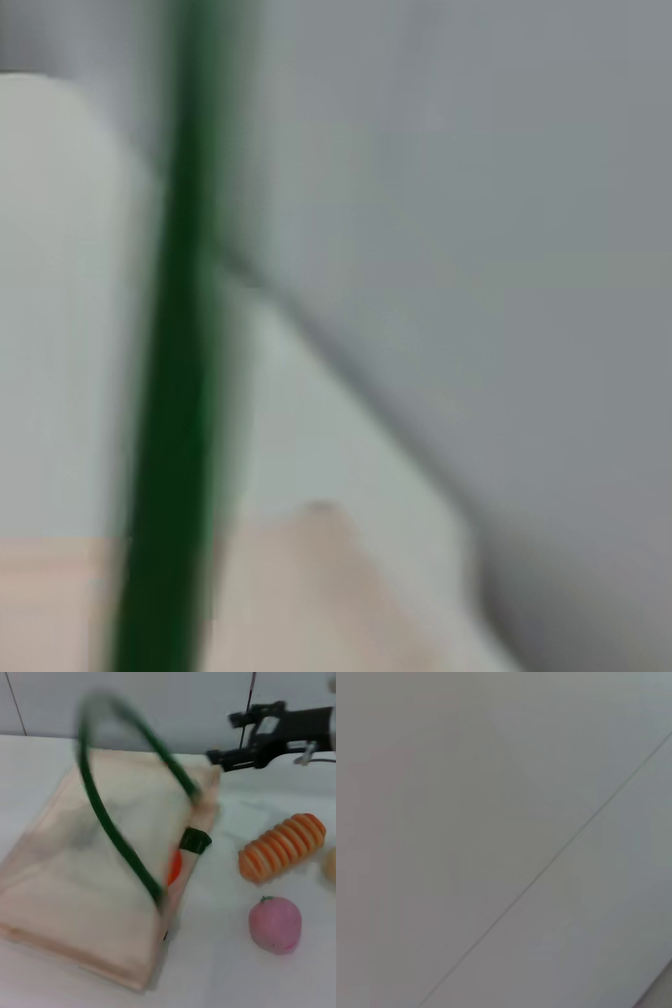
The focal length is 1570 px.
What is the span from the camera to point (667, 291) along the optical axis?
458 mm

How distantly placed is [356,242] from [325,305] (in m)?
0.038

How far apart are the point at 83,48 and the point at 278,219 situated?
21.5 centimetres

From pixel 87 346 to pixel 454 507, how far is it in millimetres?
159

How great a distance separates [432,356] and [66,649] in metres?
0.181

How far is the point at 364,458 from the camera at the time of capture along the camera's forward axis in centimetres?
57.0

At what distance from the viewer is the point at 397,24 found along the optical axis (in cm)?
56.4

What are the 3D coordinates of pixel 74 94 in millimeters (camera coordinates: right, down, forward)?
(-139, -128, 820)

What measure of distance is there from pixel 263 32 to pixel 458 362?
19.0 cm

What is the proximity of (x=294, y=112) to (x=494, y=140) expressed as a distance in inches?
5.68

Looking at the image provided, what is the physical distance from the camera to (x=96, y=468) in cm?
53.8

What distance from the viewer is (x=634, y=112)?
46.2 centimetres

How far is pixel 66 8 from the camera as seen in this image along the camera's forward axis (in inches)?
32.95

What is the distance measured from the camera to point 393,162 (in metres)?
0.578

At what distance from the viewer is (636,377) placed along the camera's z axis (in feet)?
1.554

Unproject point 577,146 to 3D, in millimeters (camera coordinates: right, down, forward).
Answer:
(74, -59, 488)

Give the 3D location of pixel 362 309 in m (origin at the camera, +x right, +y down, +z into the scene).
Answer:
(0.010, -0.010, 0.609)

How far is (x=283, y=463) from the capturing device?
55.9 centimetres
